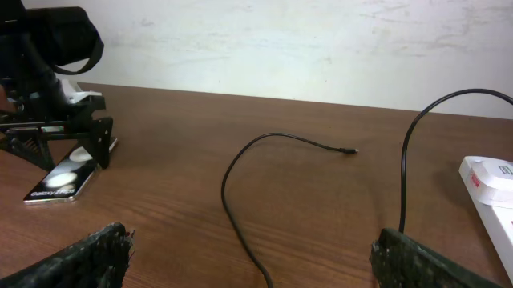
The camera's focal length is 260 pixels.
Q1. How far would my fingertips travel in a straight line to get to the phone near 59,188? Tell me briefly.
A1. Something like 0.398 meters.

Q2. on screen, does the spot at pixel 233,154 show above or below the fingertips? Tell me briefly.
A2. In the image, the spot at pixel 233,154 is above the fingertips.

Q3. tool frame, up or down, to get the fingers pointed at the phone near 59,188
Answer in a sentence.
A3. You'd move down.

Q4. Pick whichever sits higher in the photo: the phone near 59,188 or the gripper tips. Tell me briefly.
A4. The phone near 59,188 is higher in the photo.

